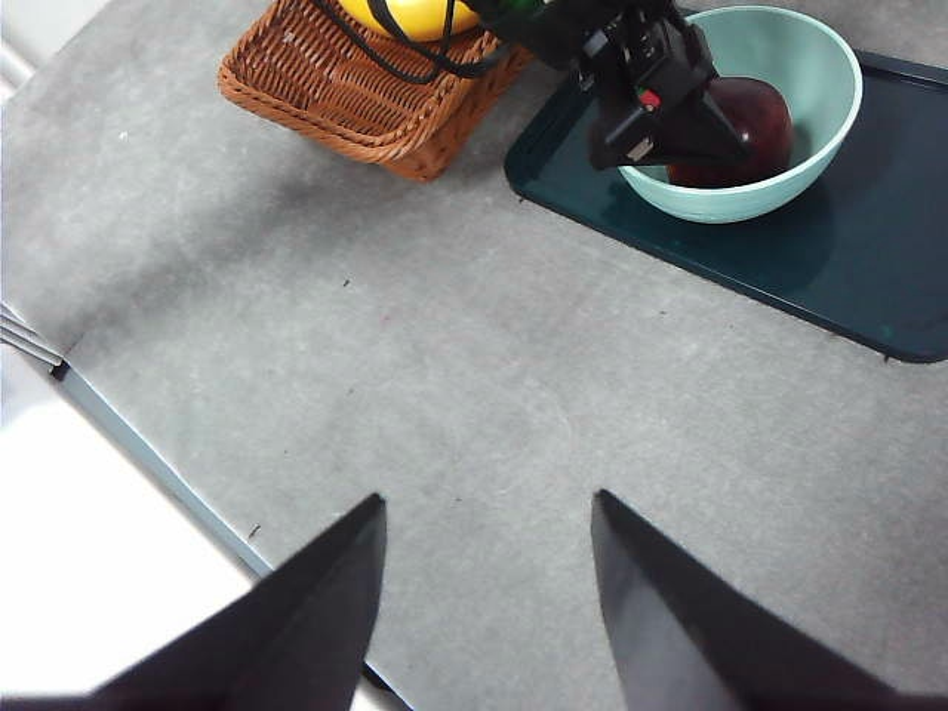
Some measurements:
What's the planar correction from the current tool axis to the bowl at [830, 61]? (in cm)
right 16.6 centimeters; up 8.7 centimeters
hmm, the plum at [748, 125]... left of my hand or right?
right
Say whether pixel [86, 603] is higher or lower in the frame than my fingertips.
lower
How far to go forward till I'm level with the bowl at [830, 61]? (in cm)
25.0 centimeters
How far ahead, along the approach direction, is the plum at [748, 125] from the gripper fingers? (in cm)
23.0 centimeters
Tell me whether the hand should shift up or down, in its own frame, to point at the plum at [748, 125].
up
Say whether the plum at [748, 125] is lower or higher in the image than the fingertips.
higher
